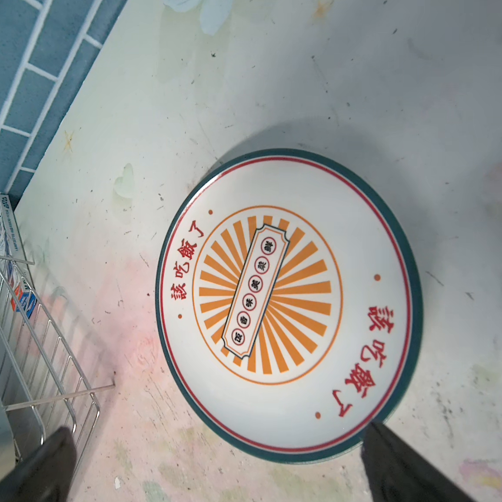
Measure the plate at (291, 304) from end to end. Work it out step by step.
Physical size: about 17.7 cm
Edge pixels: (156, 305), (421, 305)
Apparent size = 421 - 156 = 265 px
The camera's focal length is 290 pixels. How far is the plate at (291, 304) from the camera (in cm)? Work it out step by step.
Distance = focal length * physical size / apparent size = 290 * 17.7 / 265 = 19.4 cm
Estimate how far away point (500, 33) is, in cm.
13.3
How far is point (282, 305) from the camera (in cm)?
18.6
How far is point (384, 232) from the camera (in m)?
0.144
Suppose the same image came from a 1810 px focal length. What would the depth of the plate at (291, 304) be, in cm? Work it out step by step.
Distance = focal length * physical size / apparent size = 1810 * 17.7 / 265 = 120.9 cm
